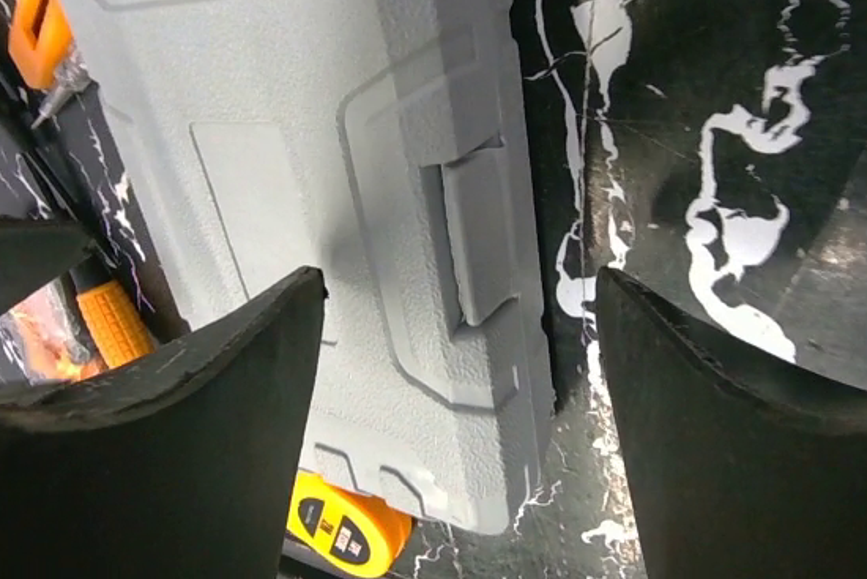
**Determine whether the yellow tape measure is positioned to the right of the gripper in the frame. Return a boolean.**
false

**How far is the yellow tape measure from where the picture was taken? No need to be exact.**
Looks like 27 centimeters.

